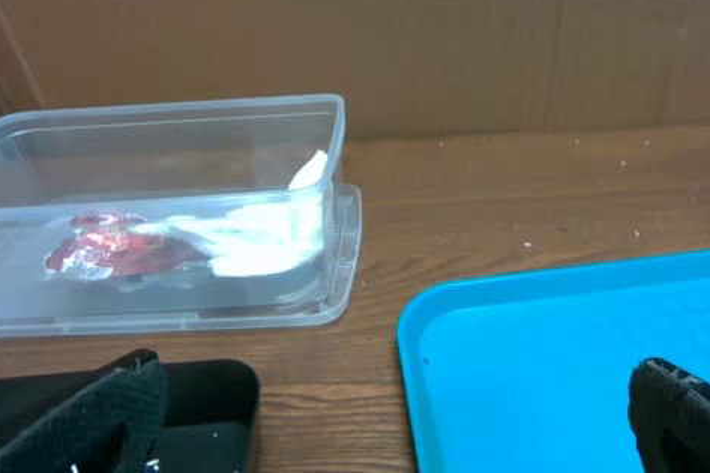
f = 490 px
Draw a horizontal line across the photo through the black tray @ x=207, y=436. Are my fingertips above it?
Yes.

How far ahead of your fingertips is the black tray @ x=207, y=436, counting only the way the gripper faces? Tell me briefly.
About 11.2 centimeters.

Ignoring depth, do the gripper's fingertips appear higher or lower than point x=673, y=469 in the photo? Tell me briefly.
The gripper's fingertips are higher in the photo.

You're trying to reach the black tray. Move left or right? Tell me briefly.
The answer is left.

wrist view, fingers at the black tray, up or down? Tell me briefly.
The gripper should go down.

